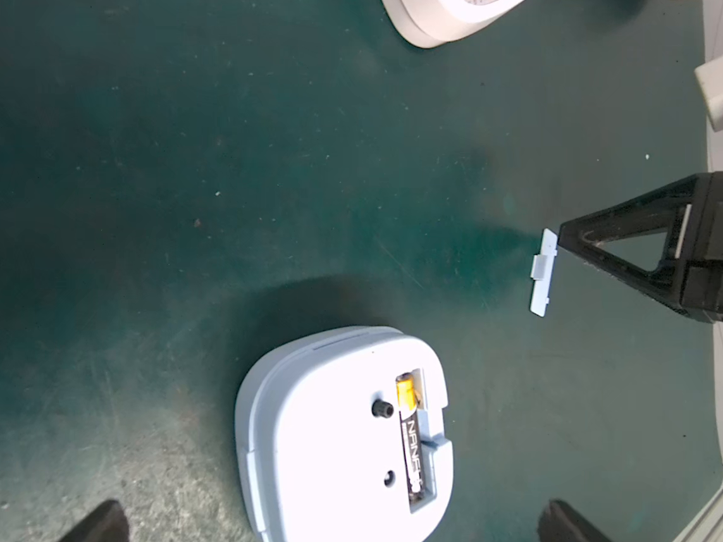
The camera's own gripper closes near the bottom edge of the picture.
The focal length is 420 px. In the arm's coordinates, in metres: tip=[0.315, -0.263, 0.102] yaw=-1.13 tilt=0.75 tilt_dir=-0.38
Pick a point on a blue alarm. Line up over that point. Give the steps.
Blue alarm: pixel (343, 463)
Spot straight below the gripper: (208, 431)
Error right in the picture ≈ 0.040 m
Error up in the picture ≈ -0.009 m
Picture right, in the arm's axes = (cos(yaw), sin(yaw)) = (cos(-1.13), sin(-1.13)) = (0.427, -0.904)
Picture up, in the arm's axes = (-sin(yaw), cos(yaw)) = (0.904, 0.427)
Move = error right × picture right + error up × picture up = 0.040 × (0.427, -0.904) + (-0.009) × (0.904, 0.427) = (0.009, -0.040) m
Goal = tip + move = (0.315, -0.263) + (0.009, -0.040) = (0.324, -0.303) m
Length of the move = √(0.009² + (-0.040)²) = 0.041 m
Lined up already (within 0.02 m)? 0.041 ≥ 0.02, so no
